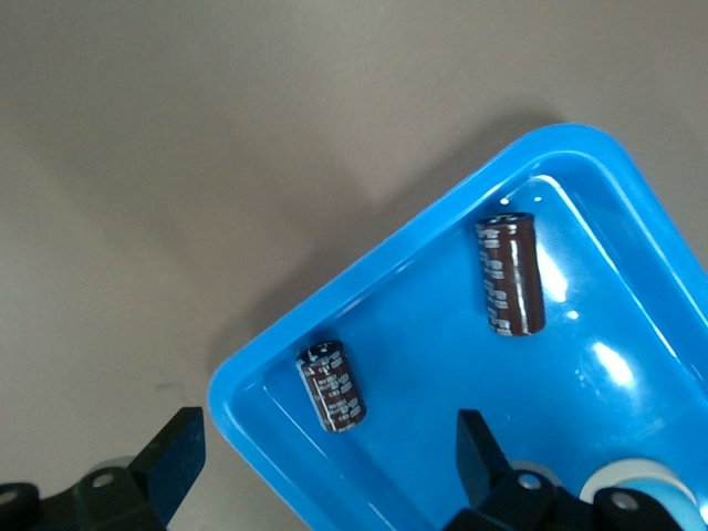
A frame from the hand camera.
* **the point at (238, 208) compared to the point at (68, 496), nearer:** the point at (68, 496)
* **point-to-point distance the point at (258, 178)–the point at (382, 436):** 18.0 cm
* **the point at (250, 164) observed depth:** 24.3 cm
* **lens-to-point at (382, 436) distance:** 28.0 cm
